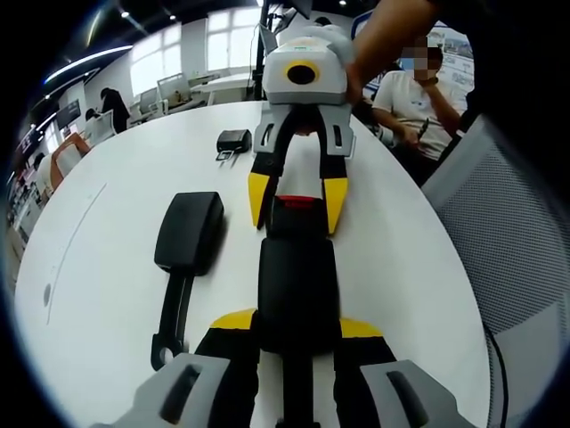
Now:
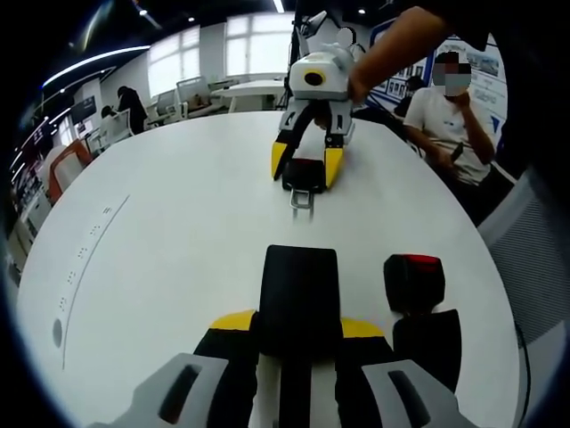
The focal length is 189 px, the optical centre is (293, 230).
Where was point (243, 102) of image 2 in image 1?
[222, 96]
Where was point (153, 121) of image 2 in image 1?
[136, 120]
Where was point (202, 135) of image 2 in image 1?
[170, 128]
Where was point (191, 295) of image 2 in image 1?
[138, 233]
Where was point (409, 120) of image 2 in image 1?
[378, 103]
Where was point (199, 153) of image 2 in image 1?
[164, 143]
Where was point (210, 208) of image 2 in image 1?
[162, 179]
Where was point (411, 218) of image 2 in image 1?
hidden
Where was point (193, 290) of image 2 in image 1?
[139, 230]
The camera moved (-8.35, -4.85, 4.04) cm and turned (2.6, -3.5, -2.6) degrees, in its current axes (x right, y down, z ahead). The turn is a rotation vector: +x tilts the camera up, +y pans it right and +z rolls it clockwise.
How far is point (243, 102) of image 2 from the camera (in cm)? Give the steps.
Same point in image 1: (222, 96)
Lens distortion: too large to triangulate
Depth ≈ 215.6 cm
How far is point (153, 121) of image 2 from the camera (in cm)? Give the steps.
Same point in image 1: (136, 120)
Lens distortion: too large to triangulate
Depth ≈ 213.9 cm
